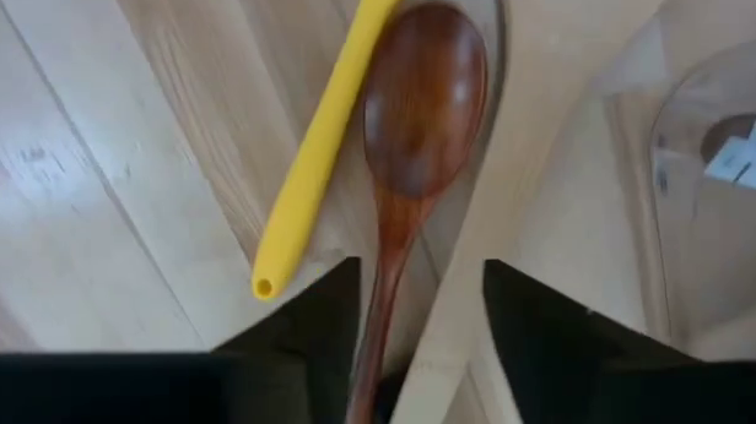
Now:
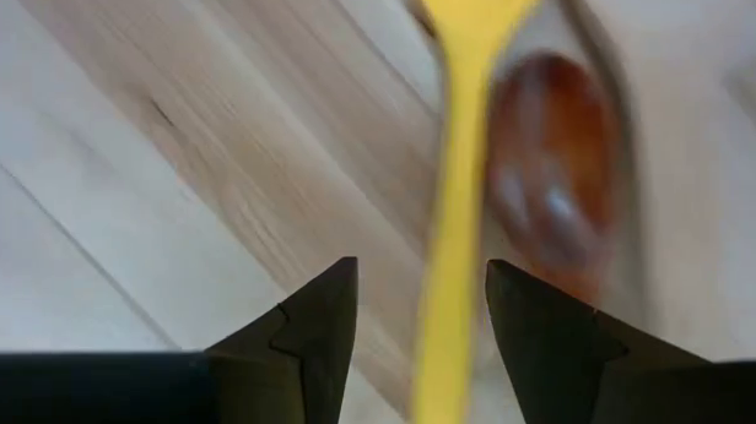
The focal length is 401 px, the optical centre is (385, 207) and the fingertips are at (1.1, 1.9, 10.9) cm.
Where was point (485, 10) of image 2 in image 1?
out of view
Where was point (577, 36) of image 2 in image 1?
[496, 7]
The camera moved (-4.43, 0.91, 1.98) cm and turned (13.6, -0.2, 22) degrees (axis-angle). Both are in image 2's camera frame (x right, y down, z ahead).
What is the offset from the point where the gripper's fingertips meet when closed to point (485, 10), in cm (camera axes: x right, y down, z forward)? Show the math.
In image 1: out of view, so can't triangulate
Depth ≈ 11.7 cm
Right of the camera = (x - centre x) × depth / focal length = (485 - 385) × 11.7 / 401 = 2.9 cm
Down from the camera = (y - centre y) × depth / focal length = (10 - 207) × 11.7 / 401 = -5.7 cm
Offset = (right, down, depth) - fingertips = (2.9, -5.7, 11.7) - (1.1, 1.9, 10.9) = (1.8, -7.6, 0.8) cm
Would closing now pinch that exact spot? no
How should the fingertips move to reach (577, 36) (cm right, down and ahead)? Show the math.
In image 1: (496, 7)
Lens distortion: small
With the camera's turn undone = (496, 7) rotated by (-13.6, 0.2, -22) degrees = (429, 89)
Disparity in x = 429 - 577 = -148 px
Pixels from centre = 429 - 385 = 44 px
Depth = (focal length × move right - pixels from centre × move ahead) / disparity = (401 × (-4.43) - 44 × 1.98) / (-148) = (-1776.43 - 87.12) / (-148) = -1863.55 / (-148) = 12.6 cm
Right of the camera = (x - centre x) × depth / focal length = (577 - 385) × 12.6 / 401 = 6.0 cm
Down from the camera = (y - centre y) × depth / focal length = (36 - 207) × 12.6 / 401 = -5.4 cm
Offset = (right, down, depth) - fingertips = (6.0, -5.4, 12.6) - (1.1, 1.9, 10.9) = (4.9, -7.3, 1.7) cm
Would closing now pinch that exact spot? no
